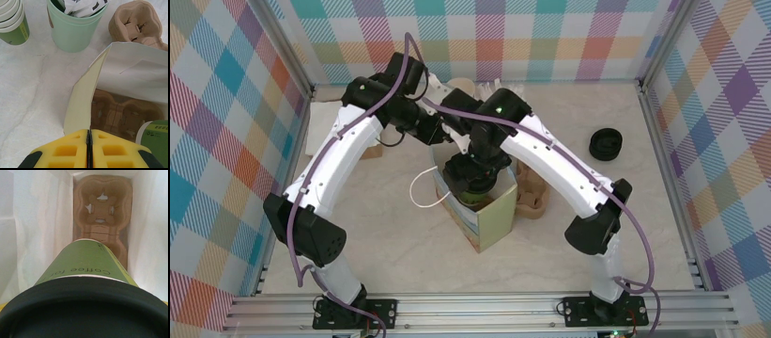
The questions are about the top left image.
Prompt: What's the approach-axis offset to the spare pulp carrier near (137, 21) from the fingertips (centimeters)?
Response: about 31.5cm

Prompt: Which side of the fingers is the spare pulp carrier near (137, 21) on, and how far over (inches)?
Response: 5.0in right

